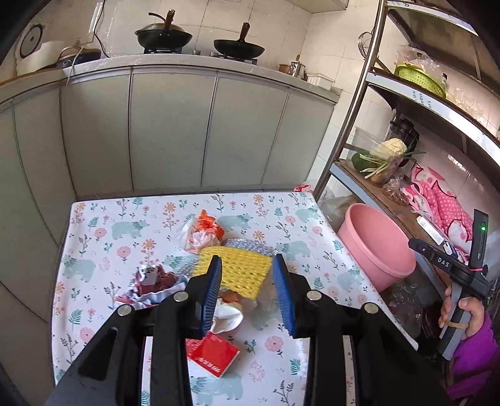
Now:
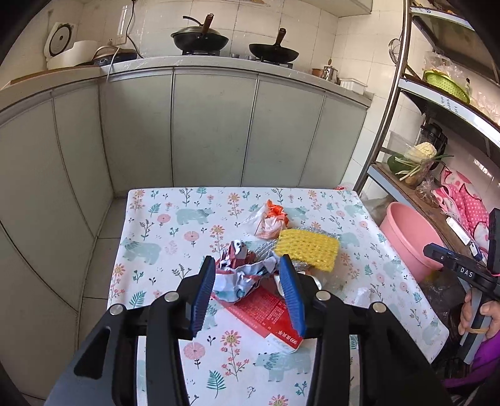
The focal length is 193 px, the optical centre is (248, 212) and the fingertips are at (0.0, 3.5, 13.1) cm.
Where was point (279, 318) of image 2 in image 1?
[199, 345]
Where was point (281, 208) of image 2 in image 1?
[213, 220]
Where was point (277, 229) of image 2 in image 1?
[207, 244]
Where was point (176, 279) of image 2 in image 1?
[107, 298]
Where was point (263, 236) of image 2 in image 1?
[193, 251]
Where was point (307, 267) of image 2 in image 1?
[228, 292]
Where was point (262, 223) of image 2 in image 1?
[189, 238]
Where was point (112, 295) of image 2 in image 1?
[54, 313]
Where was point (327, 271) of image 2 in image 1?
[250, 298]
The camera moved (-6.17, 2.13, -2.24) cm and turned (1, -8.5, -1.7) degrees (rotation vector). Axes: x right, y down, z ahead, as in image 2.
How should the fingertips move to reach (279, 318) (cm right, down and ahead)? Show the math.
Same point in image 1: (199, 345)
Lens distortion: too large to triangulate
Depth by eye ≈ 18.3 cm
Right of the camera ≈ 3.3 cm
Down from the camera ≈ 11.3 cm
From the fingertips = (right, down, depth) - fingertips = (3.3, 11.3, 18.3) - (0.0, 3.5, 13.1) = (3.3, 7.8, 5.2) cm
Between the fingers? no
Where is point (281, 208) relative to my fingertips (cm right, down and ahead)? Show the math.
Same point in image 1: (213, 220)
Lens distortion: small
With the camera's turn undone = (213, 220) rotated by (-1, 8.5, 1.7) degrees = (242, 223)
Parallax in x = 242 - 281 = -39 px
Pixels from centre = 242 - 248 = -6 px
Depth = (focal length * move right - pixels from centre * move ahead) / parallax = (193 * (-6.17) - (-6) * (-2.24)) / (-39) = (-1190.81 - 13.44) / (-39) = -1204.25 / (-39) = 30.9 cm
Right of the camera = (x - centre x) * depth / focal length = (281 - 248) * 30.9 / 193 = 5.3 cm
Down from the camera = (y - centre y) * depth / focal length = (208 - 212) * 30.9 / 193 = -0.6 cm
From the fingertips = (right, down, depth) - fingertips = (5.3, -0.6, 30.9) - (0.0, 3.5, 13.1) = (5.3, -4.1, 17.8) cm
Between the fingers? no
